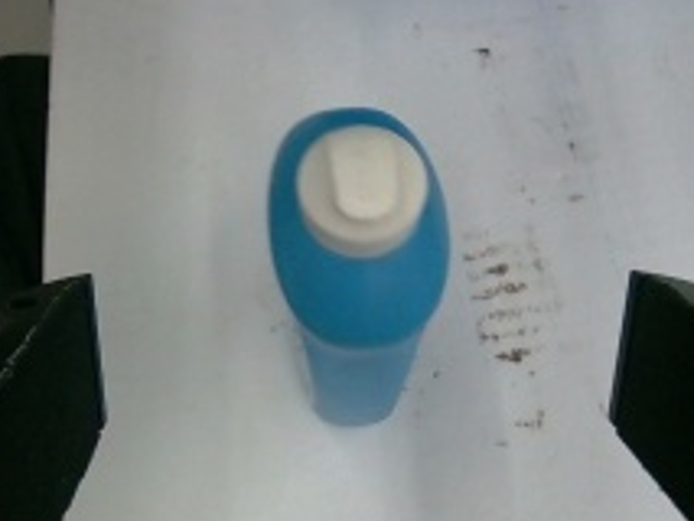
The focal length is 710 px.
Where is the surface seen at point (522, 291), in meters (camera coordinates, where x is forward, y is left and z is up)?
(0.373, -0.089, -0.016)

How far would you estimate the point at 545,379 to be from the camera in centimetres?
35.6

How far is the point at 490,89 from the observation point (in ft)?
1.364

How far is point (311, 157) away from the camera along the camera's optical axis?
0.596 ft

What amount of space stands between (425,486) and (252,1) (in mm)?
300

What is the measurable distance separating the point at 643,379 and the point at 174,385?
0.920 ft

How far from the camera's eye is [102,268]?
371 mm

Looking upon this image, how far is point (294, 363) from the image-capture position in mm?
356

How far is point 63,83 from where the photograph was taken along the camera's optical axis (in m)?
0.412

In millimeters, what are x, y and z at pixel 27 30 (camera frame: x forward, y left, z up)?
(1228, 574, 413)

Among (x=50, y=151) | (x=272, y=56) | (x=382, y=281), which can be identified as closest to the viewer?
(x=382, y=281)

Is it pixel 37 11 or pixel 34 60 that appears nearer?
pixel 34 60

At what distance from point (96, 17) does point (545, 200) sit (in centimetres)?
29.0

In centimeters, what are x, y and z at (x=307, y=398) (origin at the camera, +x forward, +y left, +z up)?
(34.9, 2.0, -6.9)

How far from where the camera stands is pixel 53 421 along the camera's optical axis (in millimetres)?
84

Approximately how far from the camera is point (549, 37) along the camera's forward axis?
43.0 cm

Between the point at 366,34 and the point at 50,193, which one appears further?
the point at 366,34

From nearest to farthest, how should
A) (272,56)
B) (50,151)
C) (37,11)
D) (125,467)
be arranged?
(125,467)
(50,151)
(272,56)
(37,11)

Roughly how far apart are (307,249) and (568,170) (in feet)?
0.826

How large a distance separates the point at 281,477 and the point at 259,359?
2.31 inches

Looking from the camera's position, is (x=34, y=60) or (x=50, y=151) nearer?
(x=50, y=151)

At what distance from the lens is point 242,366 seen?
354 mm

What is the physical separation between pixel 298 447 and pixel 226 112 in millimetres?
194
